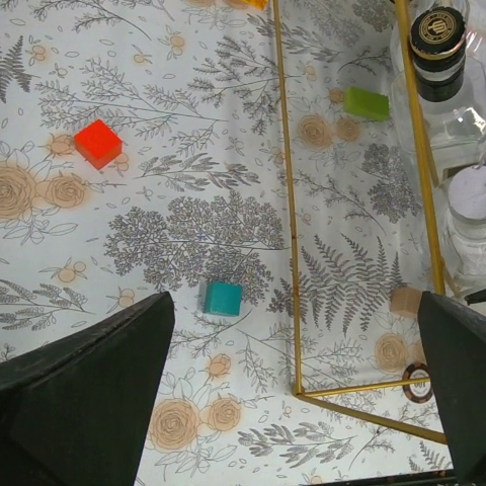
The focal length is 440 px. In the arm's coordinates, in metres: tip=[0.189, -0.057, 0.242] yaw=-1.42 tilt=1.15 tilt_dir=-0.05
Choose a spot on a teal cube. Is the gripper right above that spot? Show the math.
Teal cube: at (221, 293)
Going straight down, the gripper lands at: (183, 331)
Error right in the image ≈ 0.024 m
Error up in the image ≈ 0.030 m
Image right, in the arm's axes = (cos(yaw), sin(yaw)) = (cos(-1.42), sin(-1.42)) = (0.150, -0.989)
Image up, in the arm's axes = (-sin(yaw), cos(yaw)) = (0.989, 0.150)
Move = error right * image right + error up * image up = 0.024 * (0.150, -0.989) + 0.030 * (0.989, 0.150) = (0.033, -0.019) m
Goal = tip + move = (0.189, -0.057) + (0.033, -0.019) = (0.222, -0.076) m
Length of the move = sqrt(0.033^2 + (-0.019)^2) = 0.038 m
Lined up (within 0.02 m)? 0.038 >= 0.02, so no
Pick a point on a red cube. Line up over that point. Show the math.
Red cube: at (96, 141)
Going straight down, the gripper lands at: (183, 331)
Error right in the image ≈ -0.081 m
Error up in the image ≈ 0.142 m
Image right, in the arm's axes = (cos(yaw), sin(yaw)) = (cos(-1.42), sin(-1.42)) = (0.150, -0.989)
Image up, in the arm's axes = (-sin(yaw), cos(yaw)) = (0.989, 0.150)
Move = error right * image right + error up * image up = -0.081 * (0.150, -0.989) + 0.142 * (0.989, 0.150) = (0.128, 0.101) m
Goal = tip + move = (0.189, -0.057) + (0.128, 0.101) = (0.317, 0.044) m
Length of the move = sqrt(0.128^2 + 0.101^2) = 0.163 m
Already lined up (within 0.02 m)? 0.163 >= 0.02, so no
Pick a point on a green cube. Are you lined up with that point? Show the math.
Green cube: at (368, 103)
Going straight down, the gripper lands at: (183, 331)
Error right in the image ≈ 0.181 m
Error up in the image ≈ 0.250 m
Image right, in the arm's axes = (cos(yaw), sin(yaw)) = (cos(-1.42), sin(-1.42)) = (0.150, -0.989)
Image up, in the arm's axes = (-sin(yaw), cos(yaw)) = (0.989, 0.150)
Move = error right * image right + error up * image up = 0.181 * (0.150, -0.989) + 0.250 * (0.989, 0.150) = (0.274, -0.142) m
Goal = tip + move = (0.189, -0.057) + (0.274, -0.142) = (0.463, -0.199) m
Length of the move = sqrt(0.274^2 + (-0.142)^2) = 0.309 m
Lined up (within 0.02 m)? 0.309 >= 0.02, so no
